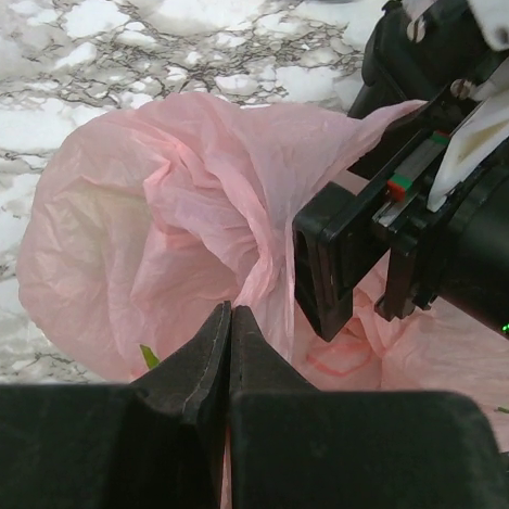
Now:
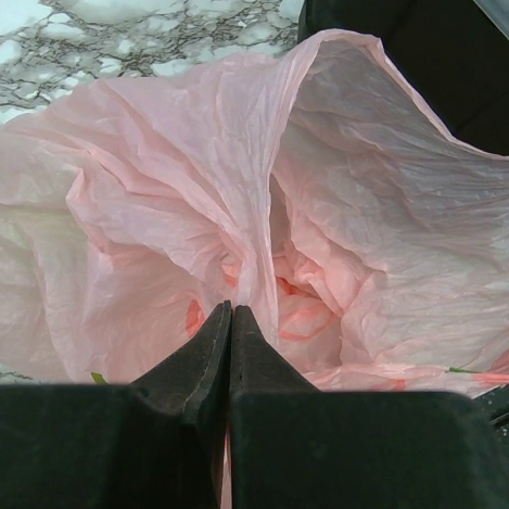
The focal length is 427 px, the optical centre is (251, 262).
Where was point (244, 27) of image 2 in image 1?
[307, 50]
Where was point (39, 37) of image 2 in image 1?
[114, 42]
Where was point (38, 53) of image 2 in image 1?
[112, 57]
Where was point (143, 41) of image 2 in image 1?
[210, 55]
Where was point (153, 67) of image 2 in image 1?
[217, 80]
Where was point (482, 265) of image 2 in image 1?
out of view
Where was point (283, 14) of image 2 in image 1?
[346, 41]
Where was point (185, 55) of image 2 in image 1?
[248, 71]
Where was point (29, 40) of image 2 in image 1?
[105, 44]
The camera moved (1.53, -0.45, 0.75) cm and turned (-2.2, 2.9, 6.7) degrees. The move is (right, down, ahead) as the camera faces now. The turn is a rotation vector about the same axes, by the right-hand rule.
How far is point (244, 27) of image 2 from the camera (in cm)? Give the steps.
Same point in image 1: (307, 50)
Lens distortion: small
Corrected for the turn = (307, 50) rotated by (2.2, -2.9, -6.7) degrees = (260, 26)
Shift in x = 260 - 244 = 16 px
Pixels from centre = 260 - 251 = 9 px
Depth = (focal length * move right - pixels from centre * move ahead) / shift = (427 * 1.53 - 9 * 0.75) / 16 = (653.31 - 6.75) / 16 = 646.56 / 16 = 40.4 cm
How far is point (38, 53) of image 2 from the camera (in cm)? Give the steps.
Same point in image 1: (112, 57)
Lens distortion: small
Corrected for the turn = (112, 57) rotated by (2.2, -2.9, -6.7) degrees = (60, 52)
Shift in x = 60 - 38 = 22 px
Pixels from centre = 60 - 251 = -191 px
Depth = (focal length * move right - pixels from centre * move ahead) / shift = (427 * 1.53 - (-191) * 0.75) / 22 = (653.31 - (-143.25)) / 22 = 796.56 / 22 = 36.2 cm
